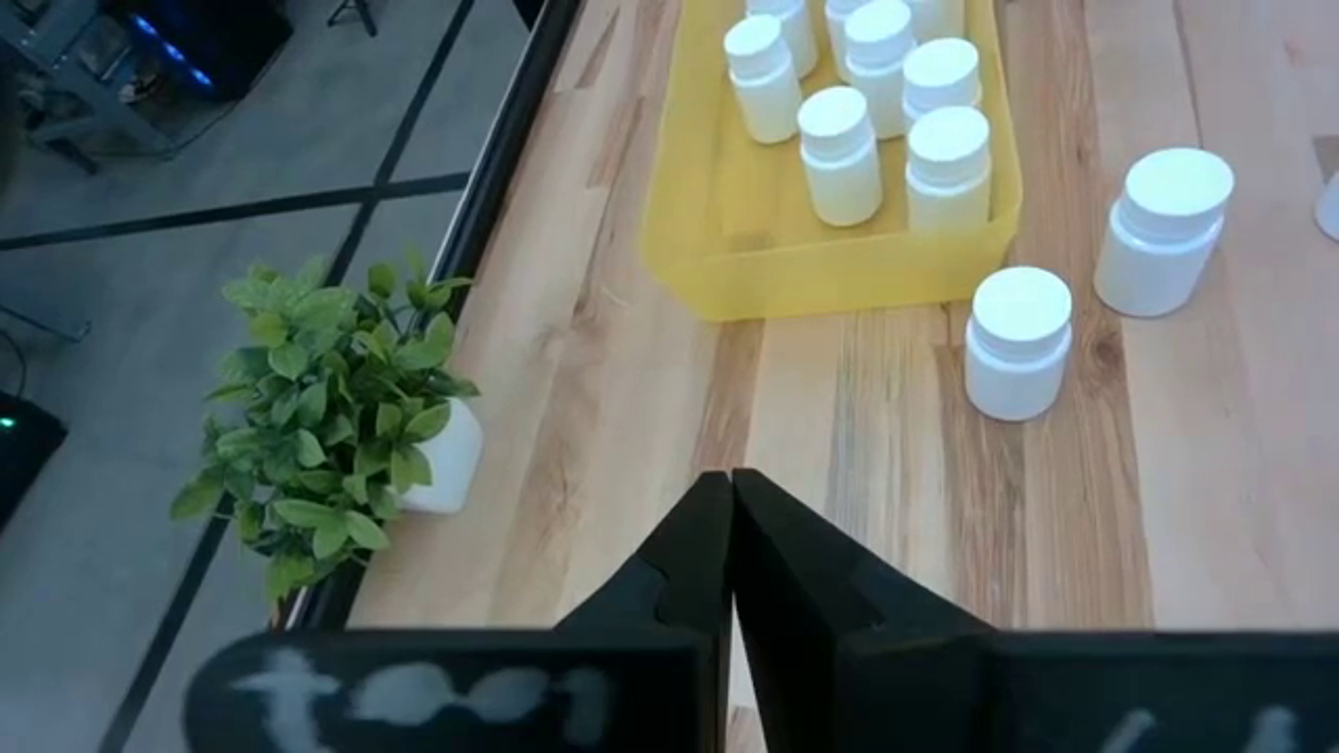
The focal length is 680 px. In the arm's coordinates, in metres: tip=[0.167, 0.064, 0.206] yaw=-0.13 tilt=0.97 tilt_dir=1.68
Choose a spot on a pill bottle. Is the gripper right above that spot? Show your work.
Pill bottle: at (840, 145)
Where the gripper would land: (874, 699)
Offset right in the image ≈ 0.029 m (as if seen from straight overhead; perspective puts the point's pixel left of the landing spot)
Offset up in the image ≈ 0.247 m
Image right, in the arm's axes = (cos(yaw), sin(yaw)) = (cos(-0.13), sin(-0.13)) = (0.992, -0.130)
Image up, in the arm's axes = (-sin(yaw), cos(yaw)) = (0.130, 0.992)
Move = offset right × image right + offset up × image up = 0.029 × (0.992, -0.130) + 0.247 × (0.130, 0.992) = (0.061, 0.241) m
New position = tip + move = (0.167, 0.064) + (0.061, 0.241) = (0.228, 0.305) m
Distance to move = √(0.061² + 0.241²) = 0.249 m
Lined up (within 0.02 m)? 0.249 ≥ 0.02, so no
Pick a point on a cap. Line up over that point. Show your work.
Cap: at (881, 40)
Where the gripper would land: (874, 699)
Offset right in the image ≈ 0.062 m
Offset up in the image ≈ 0.307 m
Image right, in the arm's axes = (cos(yaw), sin(yaw)) = (cos(-0.13), sin(-0.13)) = (0.992, -0.130)
Image up, in the arm's axes = (-sin(yaw), cos(yaw)) = (0.130, 0.992)
Move = offset right × image right + offset up × image up = 0.062 × (0.992, -0.130) + 0.307 × (0.130, 0.992) = (0.101, 0.296) m
New position = tip + move = (0.167, 0.064) + (0.101, 0.296) = (0.268, 0.360) m
Distance to move = √(0.101² + 0.296²) = 0.313 m
Lined up to begin with (within 0.02 m)? 0.313 ≥ 0.02, so no
